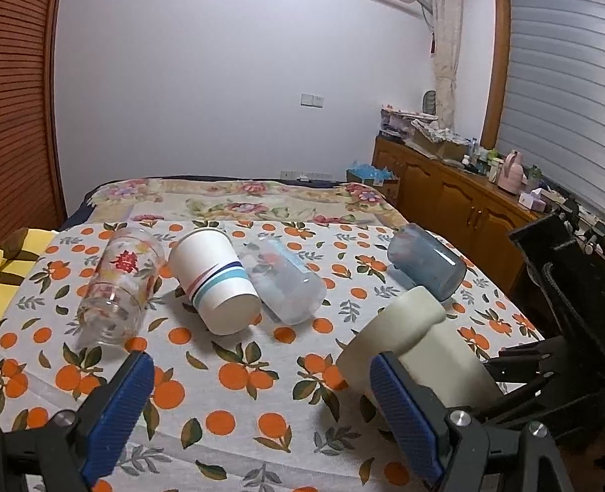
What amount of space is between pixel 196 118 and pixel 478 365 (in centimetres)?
215.8

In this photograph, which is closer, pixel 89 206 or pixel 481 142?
pixel 89 206

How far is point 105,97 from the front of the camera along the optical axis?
5.216 ft

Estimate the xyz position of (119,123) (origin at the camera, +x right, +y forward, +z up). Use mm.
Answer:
(-1230, 1720, 887)

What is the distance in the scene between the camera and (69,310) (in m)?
0.233

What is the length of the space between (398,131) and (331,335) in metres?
2.213

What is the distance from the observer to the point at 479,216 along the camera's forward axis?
4.778 ft

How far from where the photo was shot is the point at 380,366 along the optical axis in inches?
4.21

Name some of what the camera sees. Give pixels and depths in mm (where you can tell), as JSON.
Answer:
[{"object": "clear glass", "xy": [120, 285]}, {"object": "orange-print cloth", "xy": [247, 404], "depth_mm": 202}, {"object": "bed", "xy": [247, 200], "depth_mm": 1257}, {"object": "blue tumbler", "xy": [426, 263], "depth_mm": 363}, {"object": "clear plastic cup", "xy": [283, 285]}, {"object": "striped paper cup", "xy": [217, 281], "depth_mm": 242}]

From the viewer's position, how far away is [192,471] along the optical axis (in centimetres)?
14.4

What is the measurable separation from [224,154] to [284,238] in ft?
6.108

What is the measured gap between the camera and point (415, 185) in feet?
6.413

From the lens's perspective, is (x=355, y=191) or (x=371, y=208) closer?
(x=371, y=208)

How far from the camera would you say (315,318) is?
30.2 centimetres

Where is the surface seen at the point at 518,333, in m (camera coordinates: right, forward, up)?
(0.309, 0.338, -0.112)

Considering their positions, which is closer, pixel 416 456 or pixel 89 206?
pixel 416 456

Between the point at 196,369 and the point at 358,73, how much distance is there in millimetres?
2412

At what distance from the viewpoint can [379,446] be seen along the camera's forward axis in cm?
18.6
